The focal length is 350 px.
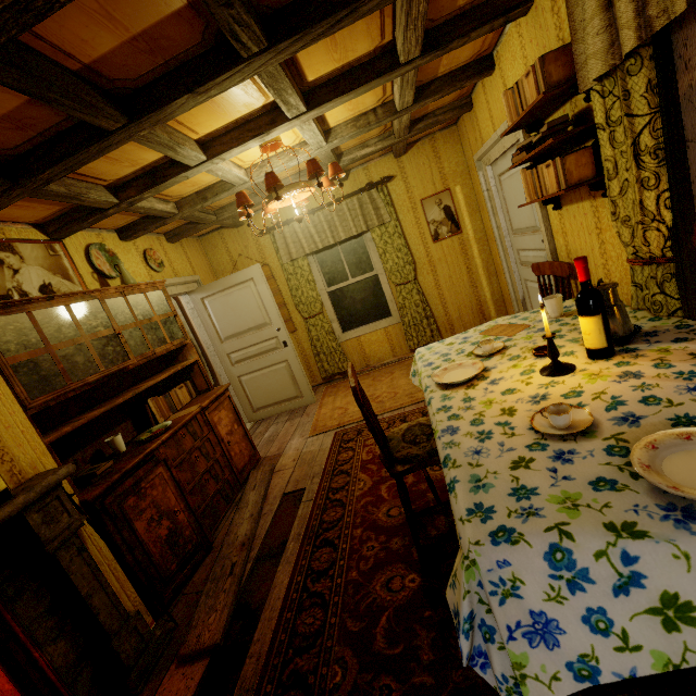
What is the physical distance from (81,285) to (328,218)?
312 cm

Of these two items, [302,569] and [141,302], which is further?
[141,302]

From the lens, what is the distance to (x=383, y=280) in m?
5.30

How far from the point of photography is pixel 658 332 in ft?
5.37

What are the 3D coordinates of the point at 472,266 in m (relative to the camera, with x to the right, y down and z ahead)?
(1.83, -1.19, 5.12)

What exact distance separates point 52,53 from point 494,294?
508 centimetres

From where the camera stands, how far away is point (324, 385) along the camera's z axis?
579cm

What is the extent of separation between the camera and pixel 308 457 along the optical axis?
3627mm

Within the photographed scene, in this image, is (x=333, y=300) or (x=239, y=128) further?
(x=333, y=300)

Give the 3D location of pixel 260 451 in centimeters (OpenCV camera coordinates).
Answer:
(-106, 125, 420)

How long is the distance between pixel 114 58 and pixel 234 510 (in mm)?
3230

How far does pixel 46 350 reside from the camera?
223 cm

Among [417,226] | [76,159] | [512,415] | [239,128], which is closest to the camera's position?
[512,415]

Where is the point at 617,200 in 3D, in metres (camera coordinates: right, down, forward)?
(1.41, -0.77, 1.83)

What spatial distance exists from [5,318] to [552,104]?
367 centimetres

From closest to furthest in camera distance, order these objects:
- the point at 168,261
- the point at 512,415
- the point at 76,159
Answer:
1. the point at 512,415
2. the point at 76,159
3. the point at 168,261

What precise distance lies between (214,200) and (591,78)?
10.8ft

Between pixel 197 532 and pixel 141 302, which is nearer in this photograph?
pixel 197 532

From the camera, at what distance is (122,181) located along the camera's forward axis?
279 cm

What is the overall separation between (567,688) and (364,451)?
8.22ft

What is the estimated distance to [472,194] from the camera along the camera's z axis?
4867 mm

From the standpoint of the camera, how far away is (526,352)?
76.8 inches

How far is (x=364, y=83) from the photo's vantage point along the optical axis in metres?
2.46
